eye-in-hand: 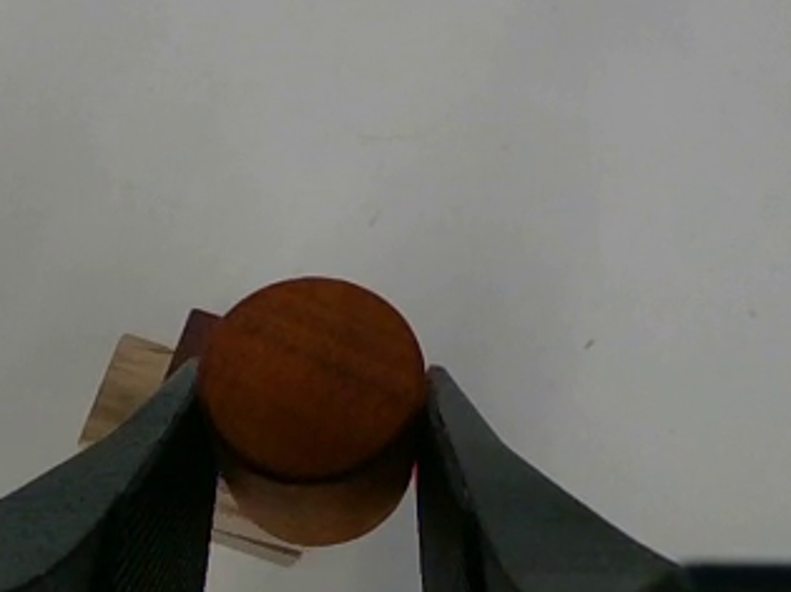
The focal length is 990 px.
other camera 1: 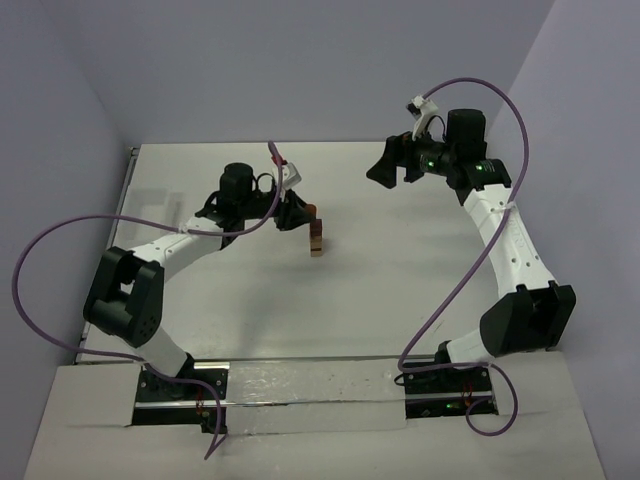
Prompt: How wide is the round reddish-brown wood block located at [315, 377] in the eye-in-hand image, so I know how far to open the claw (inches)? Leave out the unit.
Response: 1.1

